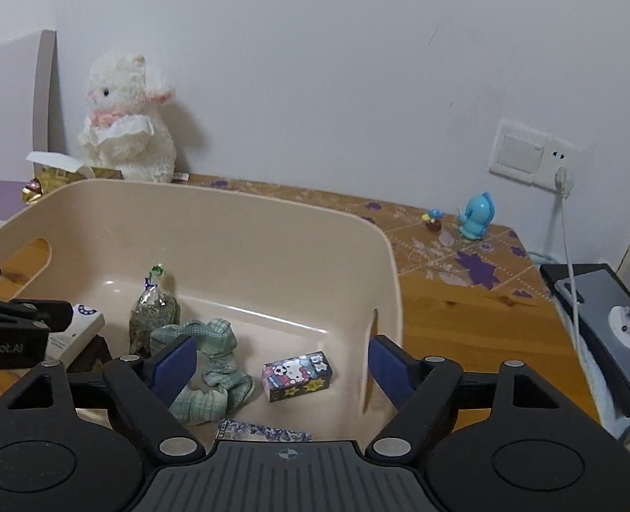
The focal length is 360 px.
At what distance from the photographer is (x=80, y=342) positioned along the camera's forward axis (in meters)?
0.228

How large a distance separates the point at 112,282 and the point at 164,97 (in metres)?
0.273

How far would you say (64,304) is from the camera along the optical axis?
167 millimetres

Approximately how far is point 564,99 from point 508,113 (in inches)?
4.45

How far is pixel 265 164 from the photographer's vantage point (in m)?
0.580

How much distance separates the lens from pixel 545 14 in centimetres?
37.5

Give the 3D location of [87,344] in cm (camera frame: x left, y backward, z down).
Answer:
(17.6, -23.6, 7.0)

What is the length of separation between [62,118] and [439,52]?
2.257 feet

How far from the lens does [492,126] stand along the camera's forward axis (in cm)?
49.6

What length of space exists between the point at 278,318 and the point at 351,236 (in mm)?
109

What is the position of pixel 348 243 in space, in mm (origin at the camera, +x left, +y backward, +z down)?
(-26, -281, -9)

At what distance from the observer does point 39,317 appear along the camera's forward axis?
0.135m

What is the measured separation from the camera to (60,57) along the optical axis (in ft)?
1.575

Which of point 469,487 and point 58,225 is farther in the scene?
point 58,225

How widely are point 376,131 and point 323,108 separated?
0.283 ft

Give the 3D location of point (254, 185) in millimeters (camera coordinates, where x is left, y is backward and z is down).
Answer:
(98, -585, -116)

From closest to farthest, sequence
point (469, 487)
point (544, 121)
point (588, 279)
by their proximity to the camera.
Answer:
point (469, 487), point (544, 121), point (588, 279)

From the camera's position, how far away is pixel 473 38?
425 mm

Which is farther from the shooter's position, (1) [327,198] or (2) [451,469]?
(1) [327,198]

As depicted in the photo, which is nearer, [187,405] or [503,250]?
[187,405]

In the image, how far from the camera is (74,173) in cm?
39.9

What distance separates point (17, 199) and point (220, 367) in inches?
24.66

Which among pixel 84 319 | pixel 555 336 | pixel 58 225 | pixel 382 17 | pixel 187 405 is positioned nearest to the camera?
pixel 187 405
